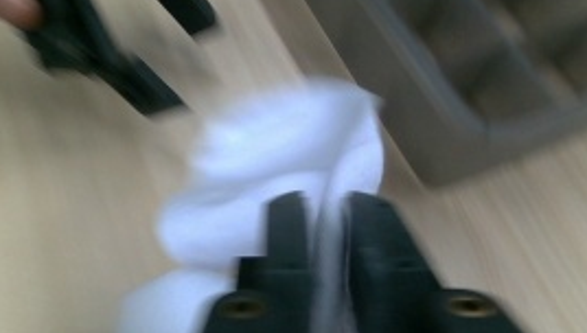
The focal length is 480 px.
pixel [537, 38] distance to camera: 33.9 cm
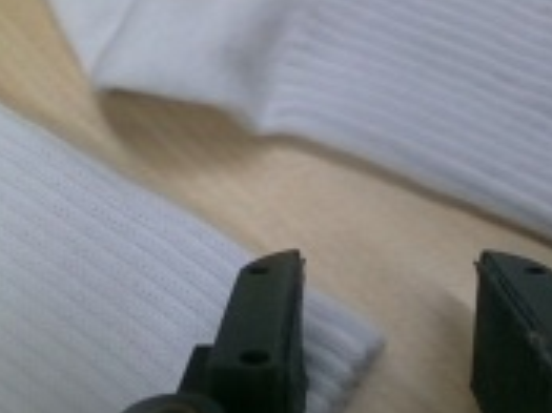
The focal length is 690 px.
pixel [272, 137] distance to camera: 13.2 cm
